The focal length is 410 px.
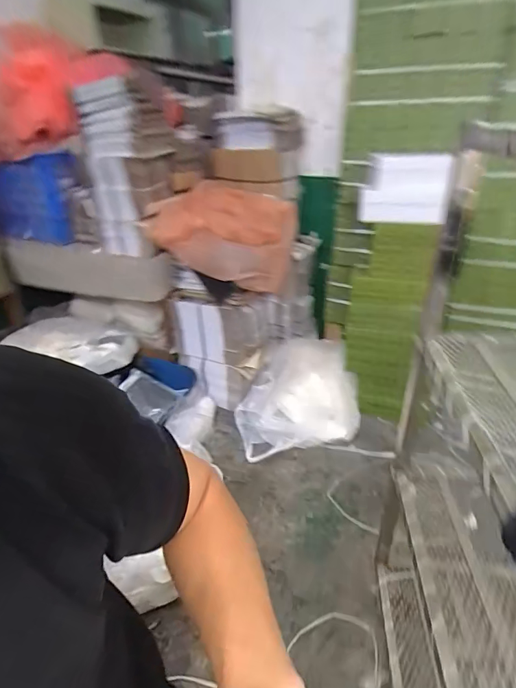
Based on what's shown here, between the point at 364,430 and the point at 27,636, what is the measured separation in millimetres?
1705

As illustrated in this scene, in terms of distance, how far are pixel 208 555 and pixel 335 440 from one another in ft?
4.820

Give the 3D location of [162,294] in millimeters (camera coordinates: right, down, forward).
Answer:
(-456, -234, 1938)

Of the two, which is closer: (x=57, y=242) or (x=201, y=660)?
(x=201, y=660)

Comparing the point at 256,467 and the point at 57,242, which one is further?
the point at 57,242

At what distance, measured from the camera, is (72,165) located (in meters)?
1.971

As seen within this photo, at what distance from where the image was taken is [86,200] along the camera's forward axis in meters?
1.965

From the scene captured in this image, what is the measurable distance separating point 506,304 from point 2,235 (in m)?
2.606

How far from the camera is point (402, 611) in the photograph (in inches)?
40.92

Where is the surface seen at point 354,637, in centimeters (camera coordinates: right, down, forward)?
(25.8, 78.5, 108.8)

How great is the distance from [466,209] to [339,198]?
551 mm

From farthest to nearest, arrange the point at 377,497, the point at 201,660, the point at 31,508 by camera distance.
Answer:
the point at 377,497 → the point at 201,660 → the point at 31,508

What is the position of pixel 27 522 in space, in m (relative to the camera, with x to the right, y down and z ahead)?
(-0.114, 0.088, 0.201)

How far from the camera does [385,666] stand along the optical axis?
1007 mm

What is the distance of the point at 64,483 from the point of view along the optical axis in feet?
0.704

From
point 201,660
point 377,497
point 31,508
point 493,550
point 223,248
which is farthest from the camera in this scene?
point 223,248

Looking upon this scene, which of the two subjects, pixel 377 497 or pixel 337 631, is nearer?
pixel 337 631

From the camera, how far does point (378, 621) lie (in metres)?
1.096

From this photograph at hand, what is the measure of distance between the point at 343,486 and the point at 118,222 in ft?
4.951

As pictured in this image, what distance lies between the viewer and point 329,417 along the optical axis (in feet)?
5.958

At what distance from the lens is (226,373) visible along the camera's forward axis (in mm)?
1933

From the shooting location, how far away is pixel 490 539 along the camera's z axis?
130.8cm

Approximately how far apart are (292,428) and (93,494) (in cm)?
156.9
